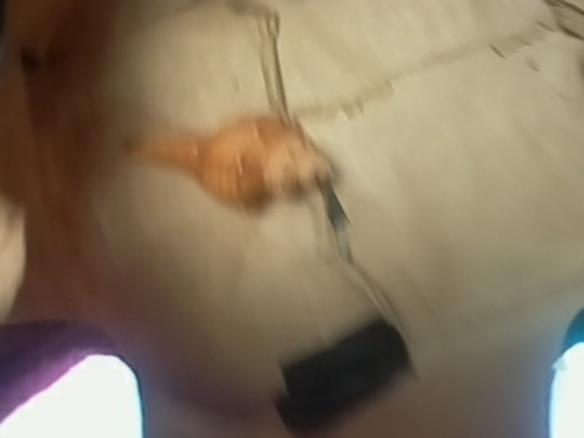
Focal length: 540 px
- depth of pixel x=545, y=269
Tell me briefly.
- Roughly 188 mm.
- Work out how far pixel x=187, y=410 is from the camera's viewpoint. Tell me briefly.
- Somewhere near 221 mm.
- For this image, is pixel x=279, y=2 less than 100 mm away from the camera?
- No
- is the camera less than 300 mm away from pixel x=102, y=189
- Yes
